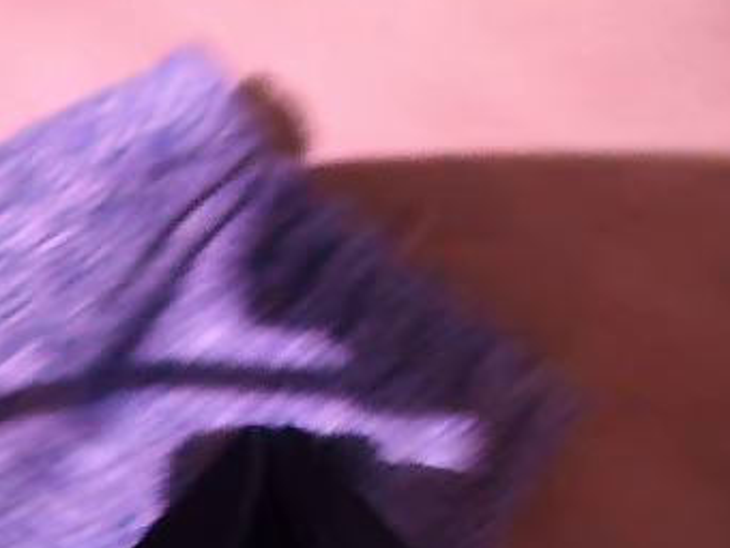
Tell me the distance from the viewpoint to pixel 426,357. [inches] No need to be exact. 5 in
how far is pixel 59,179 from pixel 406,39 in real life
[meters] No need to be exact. 0.06 m
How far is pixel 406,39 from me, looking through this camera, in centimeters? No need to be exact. 15 cm
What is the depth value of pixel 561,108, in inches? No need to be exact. 6 in
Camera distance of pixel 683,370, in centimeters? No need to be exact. 15 cm
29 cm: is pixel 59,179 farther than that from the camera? no
